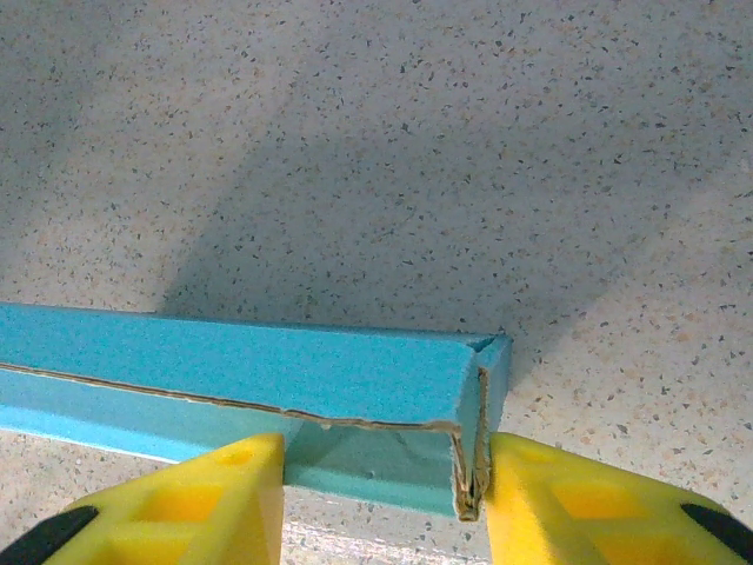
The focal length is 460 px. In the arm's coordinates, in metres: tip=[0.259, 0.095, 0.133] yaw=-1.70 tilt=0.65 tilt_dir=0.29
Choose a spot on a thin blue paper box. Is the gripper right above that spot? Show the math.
Thin blue paper box: at (385, 414)
Where the gripper would land: (385, 458)
Gap right in the picture ≈ 0.006 m
Gap up in the picture ≈ 0.011 m
Picture right, in the arm's axes = (cos(yaw), sin(yaw)) = (cos(-1.70), sin(-1.70)) = (-0.129, -0.992)
Picture up, in the arm's axes = (-sin(yaw), cos(yaw)) = (0.992, -0.129)
Move = gap right · picture right + gap up · picture up = 0.006 · (-0.129, -0.992) + 0.011 · (0.992, -0.129) = (0.010, -0.007) m
New position = tip + move = (0.259, 0.095) + (0.010, -0.007) = (0.269, 0.088) m
Length of the move = √(0.010² + (-0.007)²) = 0.012 m
Lined up (within 0.02 m)? 0.012 < 0.02, so yes
